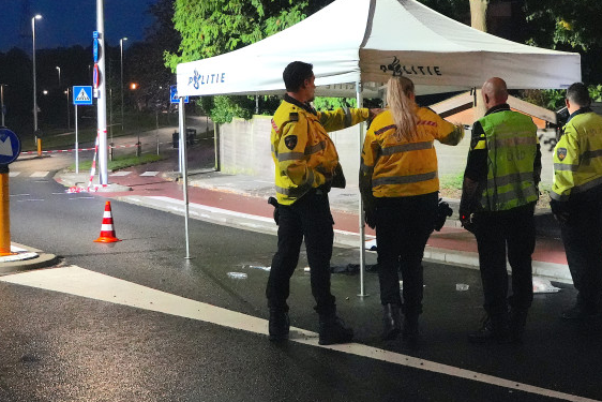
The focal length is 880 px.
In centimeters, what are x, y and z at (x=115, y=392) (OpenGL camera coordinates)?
(-114, -118, -550)

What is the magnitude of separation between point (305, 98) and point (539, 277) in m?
4.28

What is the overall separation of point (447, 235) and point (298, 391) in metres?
7.38

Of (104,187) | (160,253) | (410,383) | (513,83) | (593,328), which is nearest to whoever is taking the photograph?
(410,383)

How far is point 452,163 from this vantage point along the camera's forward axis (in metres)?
19.5

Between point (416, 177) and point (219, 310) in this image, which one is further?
point (219, 310)

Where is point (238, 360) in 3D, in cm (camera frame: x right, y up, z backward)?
(-43, -110, -613)

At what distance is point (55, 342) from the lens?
6.72m

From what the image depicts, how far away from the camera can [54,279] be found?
9228 millimetres

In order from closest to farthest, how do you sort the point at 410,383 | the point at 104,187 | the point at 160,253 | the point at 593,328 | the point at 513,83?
the point at 410,383, the point at 593,328, the point at 513,83, the point at 160,253, the point at 104,187

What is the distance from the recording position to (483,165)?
6.24 metres

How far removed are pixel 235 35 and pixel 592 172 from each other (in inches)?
731

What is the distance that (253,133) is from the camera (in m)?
25.0

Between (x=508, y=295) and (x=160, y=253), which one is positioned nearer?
(x=508, y=295)

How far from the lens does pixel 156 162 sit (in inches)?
1337

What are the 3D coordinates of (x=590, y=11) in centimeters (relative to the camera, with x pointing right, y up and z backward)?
(629, 412, -1862)

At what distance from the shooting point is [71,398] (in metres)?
5.42

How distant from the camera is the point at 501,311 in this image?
651cm

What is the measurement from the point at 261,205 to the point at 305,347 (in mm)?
11255

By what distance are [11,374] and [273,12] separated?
19350mm

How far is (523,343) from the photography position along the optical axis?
6.52 meters

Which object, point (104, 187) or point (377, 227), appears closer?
point (377, 227)

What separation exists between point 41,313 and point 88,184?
15.2m
